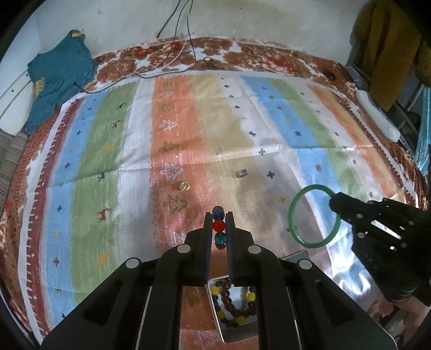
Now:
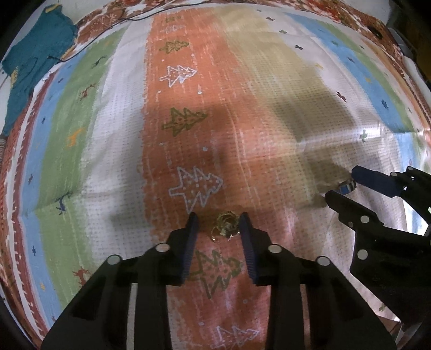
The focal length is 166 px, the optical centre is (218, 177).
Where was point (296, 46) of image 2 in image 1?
[236, 106]
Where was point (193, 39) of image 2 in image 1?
[177, 104]
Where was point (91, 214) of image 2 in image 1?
[122, 178]
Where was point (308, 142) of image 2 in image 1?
[222, 155]
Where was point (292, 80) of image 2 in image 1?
[223, 128]
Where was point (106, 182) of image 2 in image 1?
[132, 166]
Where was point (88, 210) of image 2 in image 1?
[121, 176]
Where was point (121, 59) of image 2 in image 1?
[137, 109]
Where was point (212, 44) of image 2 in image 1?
[186, 108]
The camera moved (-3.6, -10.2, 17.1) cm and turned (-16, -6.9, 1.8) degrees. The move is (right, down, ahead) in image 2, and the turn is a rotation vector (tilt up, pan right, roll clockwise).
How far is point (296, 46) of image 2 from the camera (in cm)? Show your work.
Same point in image 1: (236, 106)
Lens distortion: too large to triangulate
Depth by eye ≈ 17.7 cm
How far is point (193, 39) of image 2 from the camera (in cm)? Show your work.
Same point in image 1: (177, 104)
Lens distortion: too large to triangulate
Depth by eye ≈ 17.6 cm
